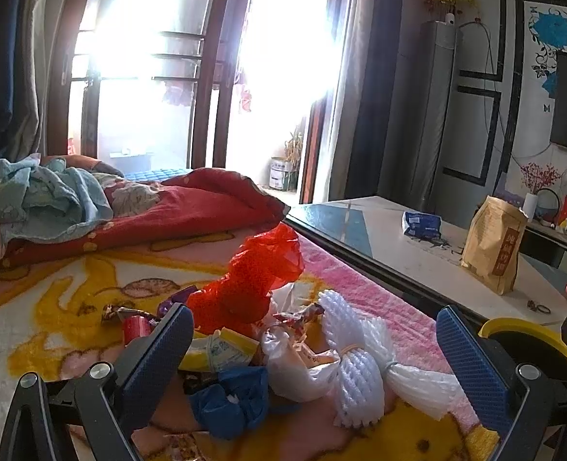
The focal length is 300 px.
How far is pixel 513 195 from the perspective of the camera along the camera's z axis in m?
1.73

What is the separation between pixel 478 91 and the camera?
184.6 cm

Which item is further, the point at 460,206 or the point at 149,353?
the point at 460,206

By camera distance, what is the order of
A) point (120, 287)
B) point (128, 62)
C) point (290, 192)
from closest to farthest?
point (120, 287) → point (128, 62) → point (290, 192)

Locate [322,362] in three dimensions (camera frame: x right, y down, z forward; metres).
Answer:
(0.030, 0.111, 0.231)

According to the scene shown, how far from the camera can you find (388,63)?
178.6 centimetres

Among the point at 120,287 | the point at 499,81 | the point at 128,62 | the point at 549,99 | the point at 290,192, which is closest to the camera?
the point at 120,287

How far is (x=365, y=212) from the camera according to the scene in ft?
4.15

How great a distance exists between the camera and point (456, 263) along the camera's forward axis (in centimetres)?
84.7

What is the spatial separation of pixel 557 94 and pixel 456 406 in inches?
92.09

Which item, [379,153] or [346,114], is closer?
[346,114]

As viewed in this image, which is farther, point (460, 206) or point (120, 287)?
point (460, 206)

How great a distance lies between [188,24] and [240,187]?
1332 mm

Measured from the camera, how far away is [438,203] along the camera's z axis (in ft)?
7.70

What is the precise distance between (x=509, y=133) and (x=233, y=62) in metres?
2.05

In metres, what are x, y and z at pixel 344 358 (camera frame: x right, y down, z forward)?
(0.051, 0.112, 0.238)

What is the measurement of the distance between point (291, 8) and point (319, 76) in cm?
94.5

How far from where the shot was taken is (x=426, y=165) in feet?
6.82

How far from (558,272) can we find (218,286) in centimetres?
129.5

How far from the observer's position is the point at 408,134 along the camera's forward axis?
2091 mm

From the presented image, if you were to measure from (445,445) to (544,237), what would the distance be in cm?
187.6

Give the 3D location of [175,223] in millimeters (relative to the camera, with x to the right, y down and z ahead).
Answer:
(-192, -11, 506)

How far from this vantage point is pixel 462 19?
1761 millimetres
